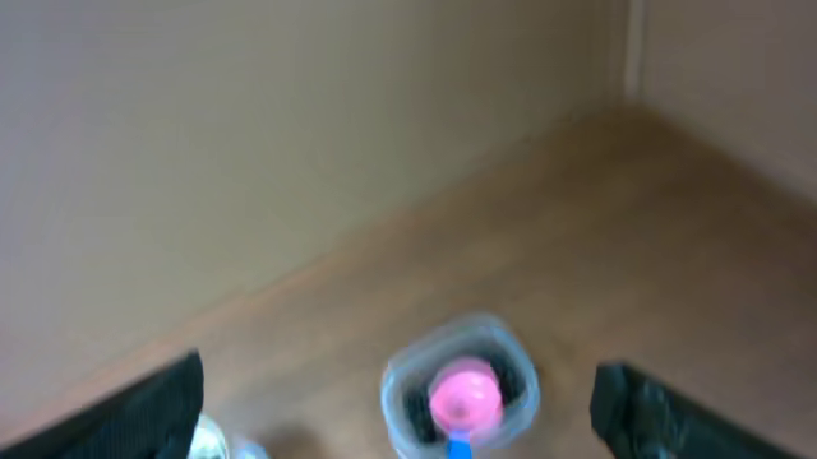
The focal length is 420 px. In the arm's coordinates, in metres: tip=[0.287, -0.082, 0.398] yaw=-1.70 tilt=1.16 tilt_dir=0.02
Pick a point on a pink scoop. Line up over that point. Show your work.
Pink scoop: pixel (462, 398)
Going straight down, the gripper lands: below the picture
Offset right in the picture ≈ -0.056 m
Offset up in the picture ≈ 0.117 m
Picture right, in the arm's axes = (cos(yaw), sin(yaw)) = (cos(-1.70), sin(-1.70)) = (-0.129, -0.992)
Picture up, in the arm's axes = (-sin(yaw), cos(yaw)) = (0.992, -0.129)
Move = offset right × picture right + offset up × picture up = -0.056 × (-0.129, -0.992) + 0.117 × (0.992, -0.129) = (0.123, 0.040) m
Target = tip + move = (0.287, -0.082) + (0.123, 0.040) = (0.410, -0.042) m
Distance to move = √(0.123² + 0.040²) = 0.129 m
Lined up before moving (within 0.02 m)? 0.129 ≥ 0.02, so no
